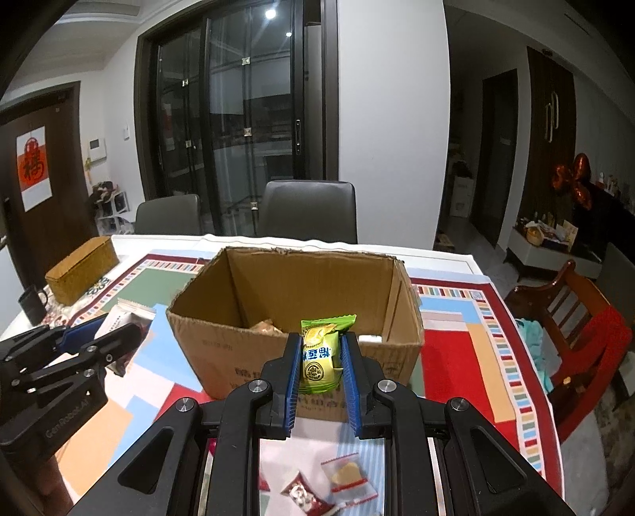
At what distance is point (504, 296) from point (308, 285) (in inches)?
75.84

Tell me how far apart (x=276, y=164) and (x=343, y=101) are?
585mm

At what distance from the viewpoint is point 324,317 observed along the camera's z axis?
351 mm

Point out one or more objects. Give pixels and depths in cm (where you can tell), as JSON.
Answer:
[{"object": "brownish snack", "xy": [265, 326]}, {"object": "silver packet", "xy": [123, 316], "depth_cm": 13.3}, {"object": "yellow biscuit", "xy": [349, 476], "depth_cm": 18.9}, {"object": "dark mug", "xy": [33, 305]}, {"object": "green-yellow snack packet", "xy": [320, 353], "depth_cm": 10.1}]

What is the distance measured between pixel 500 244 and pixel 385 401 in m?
2.862

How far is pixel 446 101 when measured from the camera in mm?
922

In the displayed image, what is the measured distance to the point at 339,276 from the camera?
314mm

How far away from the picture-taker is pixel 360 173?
1.247 meters

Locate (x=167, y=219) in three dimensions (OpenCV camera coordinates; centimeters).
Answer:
(-61.9, -21.9, 83.2)

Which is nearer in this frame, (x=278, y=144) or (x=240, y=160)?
(x=278, y=144)

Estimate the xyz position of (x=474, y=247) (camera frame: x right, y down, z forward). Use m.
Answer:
(1.679, -0.285, 2.298)

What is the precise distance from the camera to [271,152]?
1379 mm

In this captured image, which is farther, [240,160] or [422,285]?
[240,160]

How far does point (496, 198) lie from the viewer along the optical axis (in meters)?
2.258

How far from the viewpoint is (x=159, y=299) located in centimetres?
45.8

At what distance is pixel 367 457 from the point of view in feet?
0.704

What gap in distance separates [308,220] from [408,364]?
31.30 inches

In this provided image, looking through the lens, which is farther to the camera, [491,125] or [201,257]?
[491,125]
